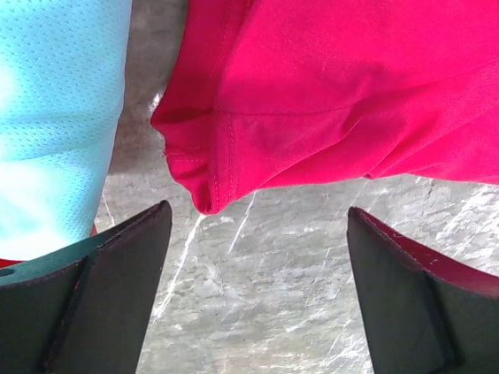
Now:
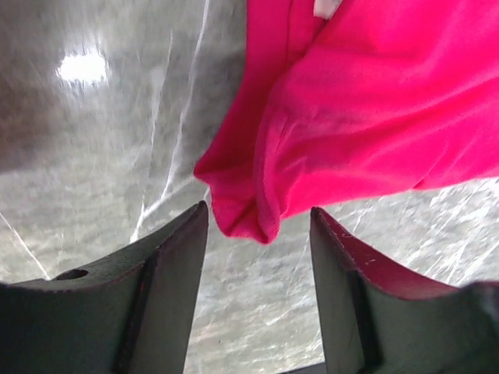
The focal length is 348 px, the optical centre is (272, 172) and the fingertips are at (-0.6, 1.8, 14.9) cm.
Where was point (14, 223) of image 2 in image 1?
[113, 211]
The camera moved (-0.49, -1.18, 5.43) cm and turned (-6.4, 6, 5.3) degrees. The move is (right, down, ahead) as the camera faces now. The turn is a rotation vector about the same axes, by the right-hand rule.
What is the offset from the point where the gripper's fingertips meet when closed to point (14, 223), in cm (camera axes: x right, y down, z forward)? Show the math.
In image 1: (113, 211)
Lens distortion: small
Corrected for the turn = (113, 211) rotated by (6.4, -6, -5.3) degrees = (71, 190)
Shift in x = 71 - 14 = 57 px
Pixels from centre = 71 - 272 = -201 px
Depth = (focal length * move right - pixels from centre * move ahead) / shift = (348 * (-0.49) - (-201) * 5.43) / 57 = (-170.52 - (-1091.43)) / 57 = 920.91 / 57 = 16.2 cm
Right of the camera ~ -12.2 cm
Down from the camera ~ 2.4 cm
Offset = (right, down, depth) - fingertips = (-12.2, 2.4, 16.2) - (-0.6, 1.8, 14.9) = (-11.6, 0.6, 1.3) cm
Between the fingers? no
